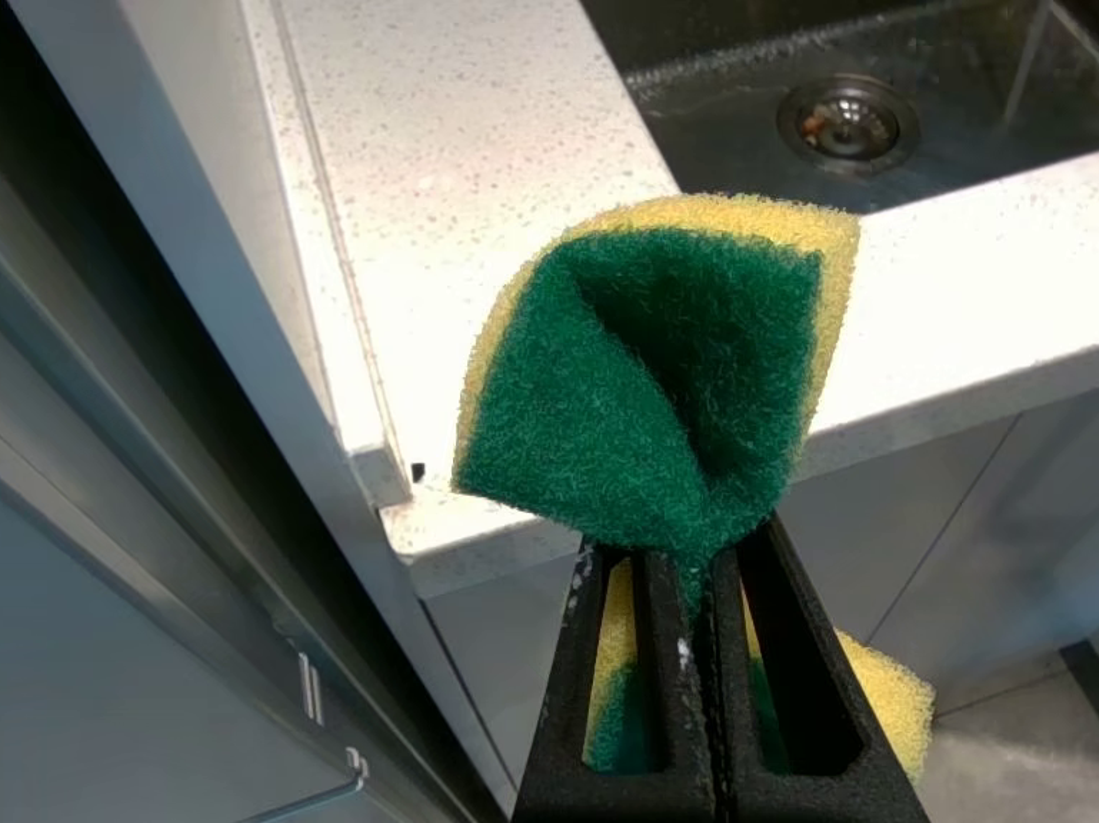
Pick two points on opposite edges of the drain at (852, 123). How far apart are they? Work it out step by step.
Actual size ≈ 12.0 cm
Endpoints: (777, 113), (920, 133)
Size in the image = √((920 - 777)² + (133 - 113)²) = 144 px
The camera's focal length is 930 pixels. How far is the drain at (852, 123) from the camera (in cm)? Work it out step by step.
Depth = focal length · actual size / size in the image = 930 · 12.0 / 144 = 77.5 cm
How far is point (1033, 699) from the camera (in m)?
1.200
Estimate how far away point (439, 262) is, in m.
0.401
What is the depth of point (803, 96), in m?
0.795
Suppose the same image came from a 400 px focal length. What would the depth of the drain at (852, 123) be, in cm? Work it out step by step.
Depth = focal length · actual size / size in the image = 400 · 12.0 / 144 = 33.3 cm
